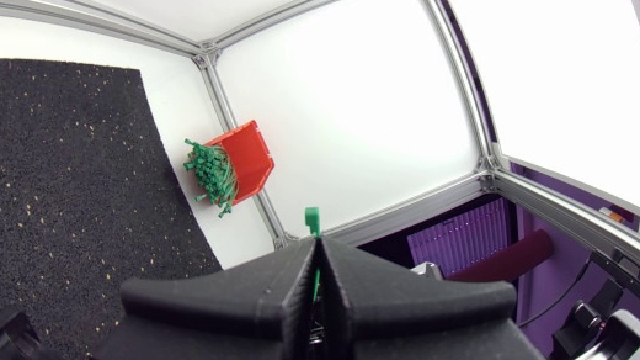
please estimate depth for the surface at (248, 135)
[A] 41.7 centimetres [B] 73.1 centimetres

[B]

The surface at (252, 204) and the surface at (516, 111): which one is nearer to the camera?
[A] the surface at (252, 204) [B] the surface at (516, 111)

[B]

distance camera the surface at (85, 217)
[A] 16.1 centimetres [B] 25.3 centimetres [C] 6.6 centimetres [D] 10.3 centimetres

[B]

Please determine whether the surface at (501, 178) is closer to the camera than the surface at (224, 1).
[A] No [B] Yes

[A]

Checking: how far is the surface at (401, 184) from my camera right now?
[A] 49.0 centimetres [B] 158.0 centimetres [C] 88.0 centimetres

[C]

